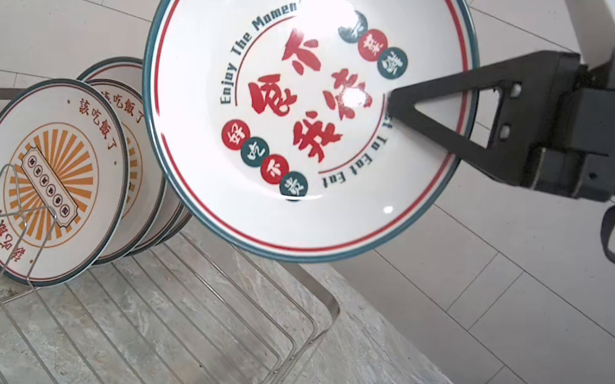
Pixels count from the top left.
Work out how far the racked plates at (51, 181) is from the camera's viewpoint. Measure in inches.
13.7
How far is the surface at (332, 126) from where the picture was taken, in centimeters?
28.6
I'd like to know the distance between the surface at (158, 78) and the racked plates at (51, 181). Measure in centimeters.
18.4
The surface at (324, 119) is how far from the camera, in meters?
0.285
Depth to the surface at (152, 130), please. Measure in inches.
9.7
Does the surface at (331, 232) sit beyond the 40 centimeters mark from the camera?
No.
